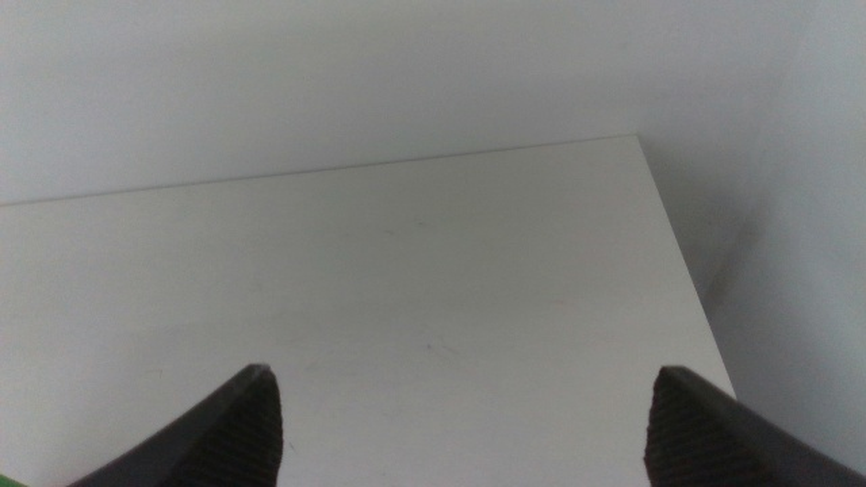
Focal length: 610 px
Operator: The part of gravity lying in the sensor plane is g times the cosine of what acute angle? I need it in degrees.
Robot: 54
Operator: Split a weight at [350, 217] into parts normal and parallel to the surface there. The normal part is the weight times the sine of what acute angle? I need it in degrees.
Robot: 90
